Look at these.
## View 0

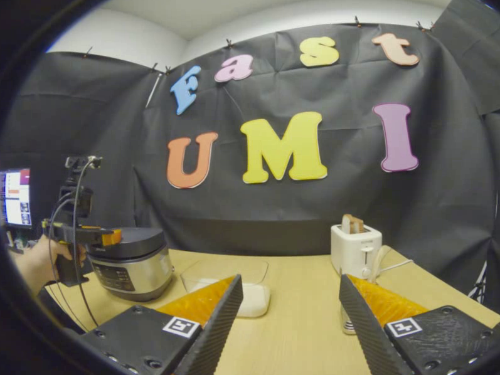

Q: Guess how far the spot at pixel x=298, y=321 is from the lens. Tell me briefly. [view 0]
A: The camera is 34.2 cm from the spot at pixel x=298, y=321.
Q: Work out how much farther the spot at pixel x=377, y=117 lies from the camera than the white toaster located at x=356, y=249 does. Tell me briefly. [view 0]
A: 16.7 cm, approximately.
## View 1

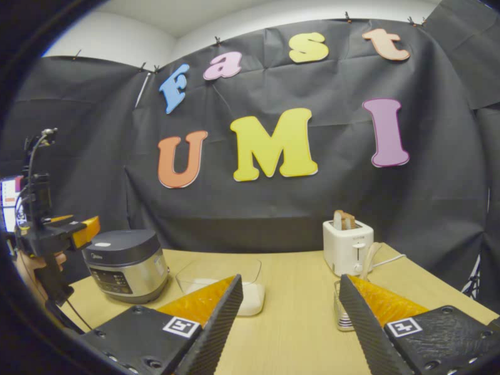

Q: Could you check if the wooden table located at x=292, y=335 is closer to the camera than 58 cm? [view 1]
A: yes
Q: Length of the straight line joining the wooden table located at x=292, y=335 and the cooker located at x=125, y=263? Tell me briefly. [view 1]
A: The distance is about 41.0 cm.
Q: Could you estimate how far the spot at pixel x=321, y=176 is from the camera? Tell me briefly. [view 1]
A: That's 74.0 cm.
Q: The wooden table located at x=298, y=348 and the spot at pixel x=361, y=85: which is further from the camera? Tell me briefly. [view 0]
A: It would be the spot at pixel x=361, y=85.
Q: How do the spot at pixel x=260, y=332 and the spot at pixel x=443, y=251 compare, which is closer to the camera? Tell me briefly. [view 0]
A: It's the spot at pixel x=260, y=332.
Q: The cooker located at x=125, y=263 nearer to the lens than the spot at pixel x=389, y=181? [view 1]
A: yes
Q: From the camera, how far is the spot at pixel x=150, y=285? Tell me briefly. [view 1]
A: Looks like 43.6 cm.
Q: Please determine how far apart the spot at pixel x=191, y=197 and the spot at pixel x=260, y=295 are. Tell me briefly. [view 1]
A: It's about 67.7 cm.
